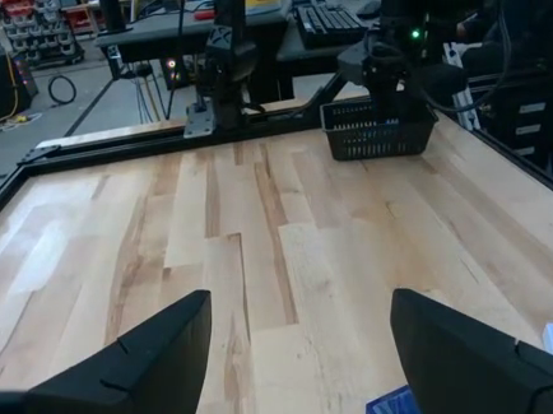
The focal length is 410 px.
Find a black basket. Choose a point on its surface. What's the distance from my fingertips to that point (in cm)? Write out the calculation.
Where the fingertips would meet: at (304, 304), depth ~ 11.0 cm
Black basket: at (362, 139), depth ~ 57.5 cm
Forward = object depth - fingertip depth = 57.5 - 11.0 = 46.5 cm
Right of the fingertips ~ 12.4 cm
Down from the fingertips ~ -14.8 cm
Distance = sqrt(forward**2 + right**2 + down**2) = sqrt(46.5**2 + 12.4**2 + (-14.8)**2) = 50.3 cm
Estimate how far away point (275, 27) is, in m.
0.917
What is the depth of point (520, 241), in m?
0.405
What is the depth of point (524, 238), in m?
0.408
